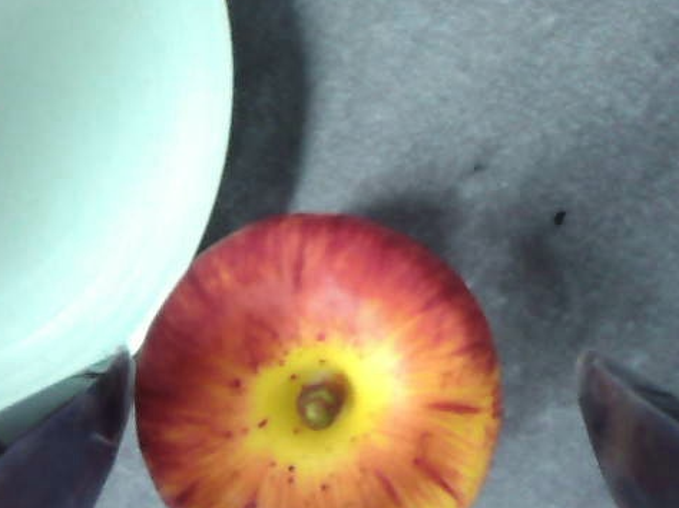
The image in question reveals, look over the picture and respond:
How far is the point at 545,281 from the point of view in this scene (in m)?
0.164

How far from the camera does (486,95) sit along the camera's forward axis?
0.555 ft

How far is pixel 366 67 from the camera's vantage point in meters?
0.176

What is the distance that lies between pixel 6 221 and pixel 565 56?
162 mm

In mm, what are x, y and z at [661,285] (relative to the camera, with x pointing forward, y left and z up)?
(158, -80, -8)

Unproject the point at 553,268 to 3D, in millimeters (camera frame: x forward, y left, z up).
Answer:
(163, -55, -4)

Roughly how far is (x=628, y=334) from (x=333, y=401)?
88 millimetres

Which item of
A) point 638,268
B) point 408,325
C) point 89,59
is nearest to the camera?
point 408,325

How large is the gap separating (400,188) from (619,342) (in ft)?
0.222

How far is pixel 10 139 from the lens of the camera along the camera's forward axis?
19.2 cm

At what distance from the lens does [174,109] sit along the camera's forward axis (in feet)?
0.579

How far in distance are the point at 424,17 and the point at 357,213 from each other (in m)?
0.056

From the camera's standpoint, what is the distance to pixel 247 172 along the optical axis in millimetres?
180

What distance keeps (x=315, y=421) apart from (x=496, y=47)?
0.112 metres

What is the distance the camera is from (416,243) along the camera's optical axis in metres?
0.117

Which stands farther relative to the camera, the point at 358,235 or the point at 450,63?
the point at 450,63

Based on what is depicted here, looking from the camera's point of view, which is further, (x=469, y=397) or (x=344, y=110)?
(x=344, y=110)

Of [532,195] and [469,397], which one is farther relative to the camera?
[532,195]

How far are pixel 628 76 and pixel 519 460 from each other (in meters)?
0.101

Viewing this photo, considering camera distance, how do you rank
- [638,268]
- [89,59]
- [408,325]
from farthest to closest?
[89,59] > [638,268] > [408,325]

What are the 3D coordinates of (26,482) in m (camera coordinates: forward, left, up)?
(0.097, 0.046, -0.033)

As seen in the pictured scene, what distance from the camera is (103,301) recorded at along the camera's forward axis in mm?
177

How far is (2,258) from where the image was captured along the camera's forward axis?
189mm
